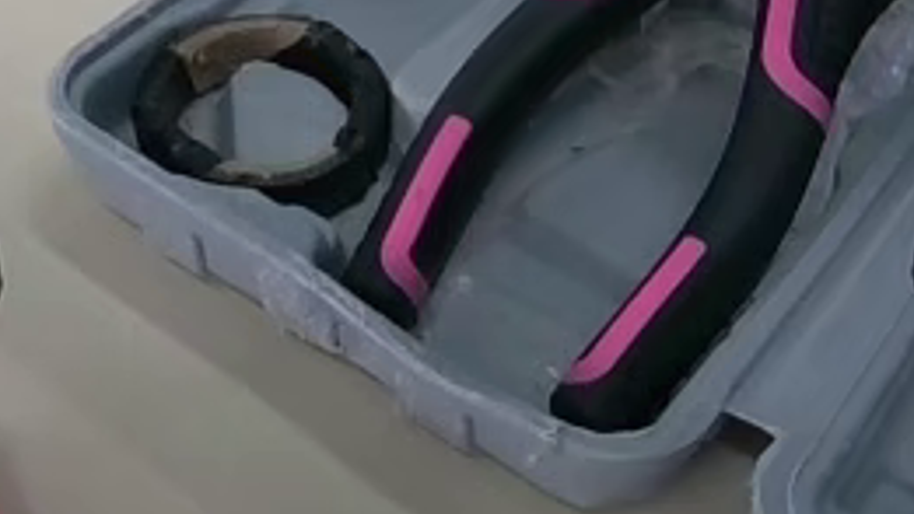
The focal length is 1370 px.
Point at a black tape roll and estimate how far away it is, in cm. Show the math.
Pixel: (201, 57)
Endpoints: (146, 68), (385, 136)
Size in the image = √((385 - 146)² + (136 - 68)²) = 248 px
Physical size ≈ 4.5 cm
Depth = focal length × physical size / size in the image = 1370 × 4.5 / 248 = 24.9 cm
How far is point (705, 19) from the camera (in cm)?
25.5
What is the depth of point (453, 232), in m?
0.21
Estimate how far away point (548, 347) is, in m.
0.20
